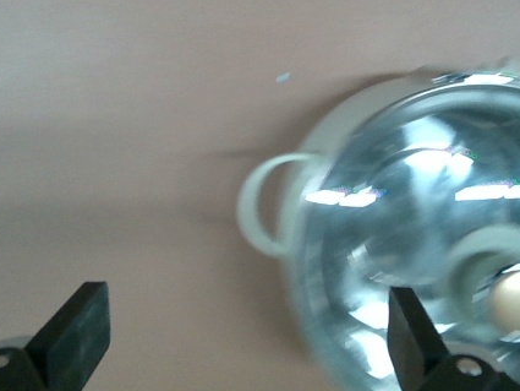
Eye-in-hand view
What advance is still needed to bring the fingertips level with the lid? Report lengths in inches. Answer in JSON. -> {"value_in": 6.0}
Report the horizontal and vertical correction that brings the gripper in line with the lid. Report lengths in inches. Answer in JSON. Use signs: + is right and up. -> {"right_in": 6.0, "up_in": 0.2}
